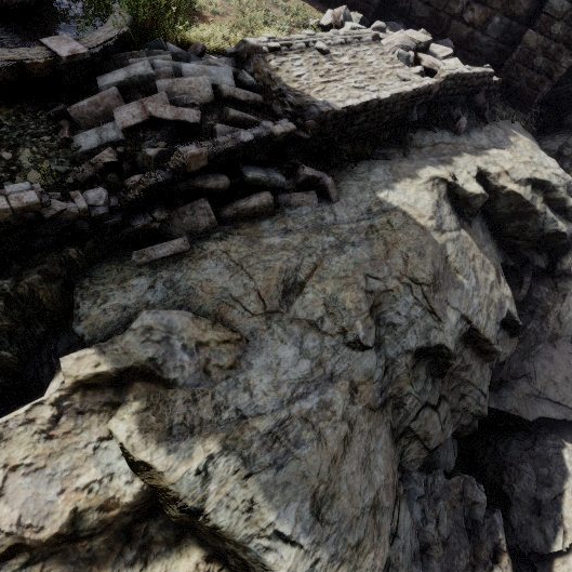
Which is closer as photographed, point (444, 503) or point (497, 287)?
point (444, 503)

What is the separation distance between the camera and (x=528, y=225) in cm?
781

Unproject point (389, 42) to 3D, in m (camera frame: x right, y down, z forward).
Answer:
(2.26, -5.34, 7.47)

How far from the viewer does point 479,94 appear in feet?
26.3

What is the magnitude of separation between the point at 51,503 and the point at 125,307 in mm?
1680

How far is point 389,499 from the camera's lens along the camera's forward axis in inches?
151

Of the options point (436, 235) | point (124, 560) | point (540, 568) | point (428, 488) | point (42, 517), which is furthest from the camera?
point (540, 568)

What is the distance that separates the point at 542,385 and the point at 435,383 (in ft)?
23.6

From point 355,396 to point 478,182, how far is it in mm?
5486

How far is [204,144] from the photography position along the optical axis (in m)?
4.02

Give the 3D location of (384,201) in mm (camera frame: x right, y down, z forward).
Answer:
(1561, -1354, 5521)

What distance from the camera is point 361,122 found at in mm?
5852

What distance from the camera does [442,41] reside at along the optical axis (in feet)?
27.8

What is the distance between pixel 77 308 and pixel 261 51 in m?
4.76

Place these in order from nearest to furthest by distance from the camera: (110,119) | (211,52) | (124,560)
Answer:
(124,560) < (110,119) < (211,52)

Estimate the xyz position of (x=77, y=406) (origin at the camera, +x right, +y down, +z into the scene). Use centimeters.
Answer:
(-177, 101, 291)

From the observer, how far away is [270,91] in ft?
17.4

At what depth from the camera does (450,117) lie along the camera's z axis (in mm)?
7632

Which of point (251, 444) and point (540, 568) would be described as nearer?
point (251, 444)

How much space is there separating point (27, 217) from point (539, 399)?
12.1 metres

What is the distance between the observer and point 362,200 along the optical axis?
17.9ft

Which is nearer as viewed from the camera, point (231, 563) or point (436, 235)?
point (231, 563)

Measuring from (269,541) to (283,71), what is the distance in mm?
6109
